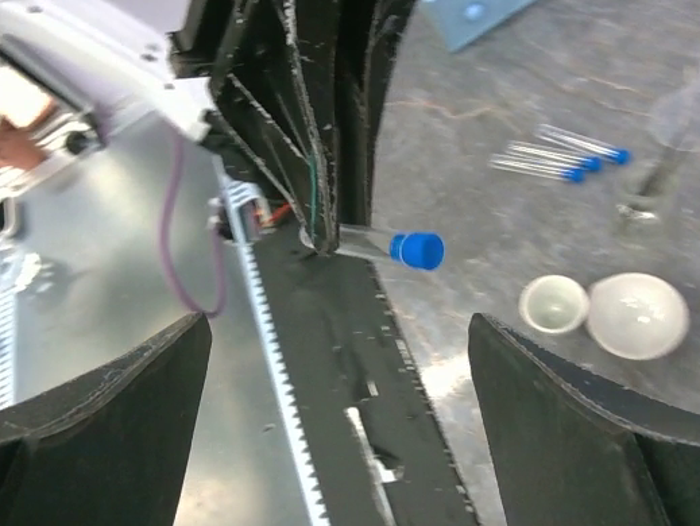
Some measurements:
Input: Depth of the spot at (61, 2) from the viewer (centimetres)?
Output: 40.4 centimetres, roughly.
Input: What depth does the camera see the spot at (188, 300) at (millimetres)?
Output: I'd say 583 millimetres.
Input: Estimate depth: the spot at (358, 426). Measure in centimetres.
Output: Somewhere near 45.3 centimetres.
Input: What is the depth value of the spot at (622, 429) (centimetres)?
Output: That's 7.1 centimetres.
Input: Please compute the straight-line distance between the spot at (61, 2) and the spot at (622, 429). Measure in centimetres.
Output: Best guess: 48.2 centimetres.
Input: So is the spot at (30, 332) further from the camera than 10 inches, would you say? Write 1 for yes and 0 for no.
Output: 1
